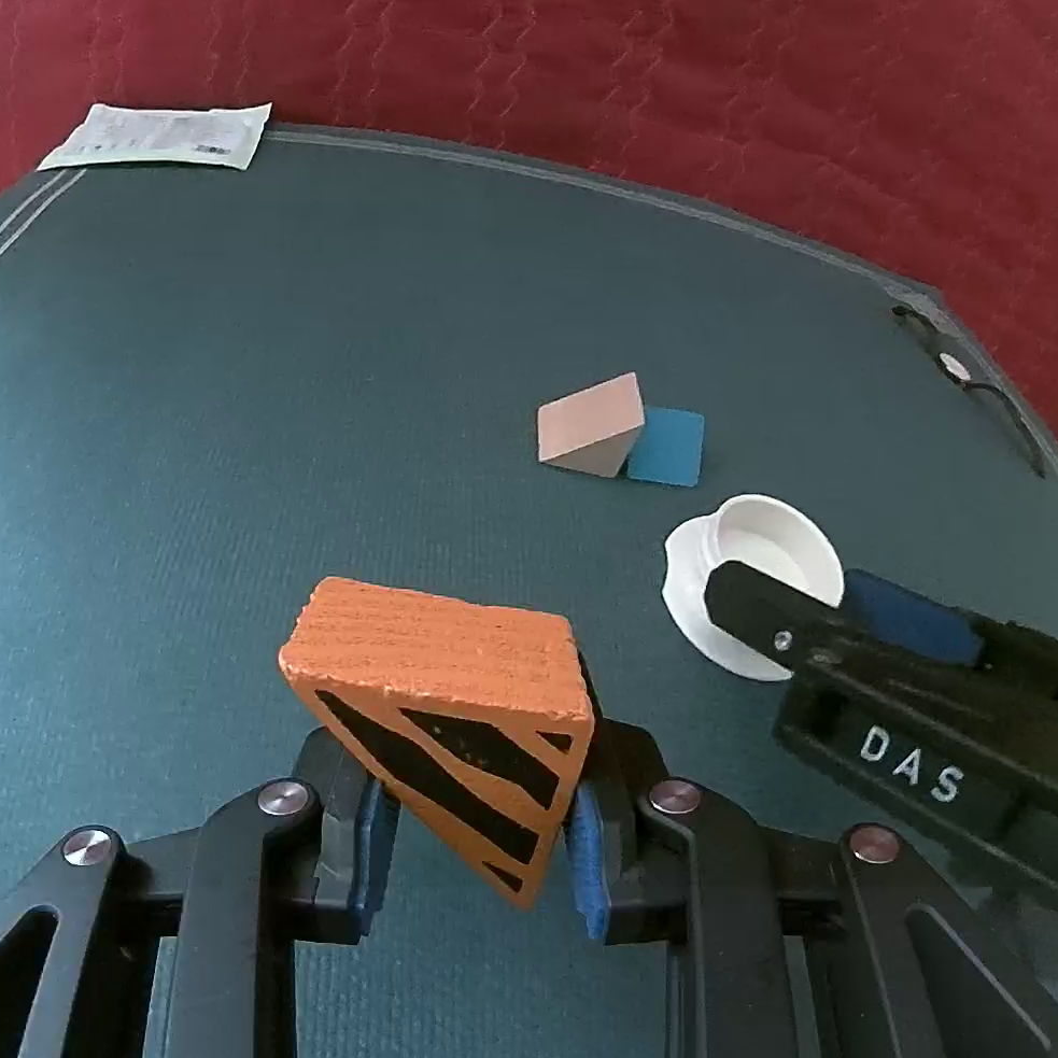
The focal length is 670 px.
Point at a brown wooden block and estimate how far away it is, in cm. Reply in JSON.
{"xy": [455, 701], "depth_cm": 8.0}
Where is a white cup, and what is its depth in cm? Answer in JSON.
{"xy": [753, 531], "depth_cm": 20.5}
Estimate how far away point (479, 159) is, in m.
0.427
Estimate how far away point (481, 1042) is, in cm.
10.6
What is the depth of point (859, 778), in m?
0.097
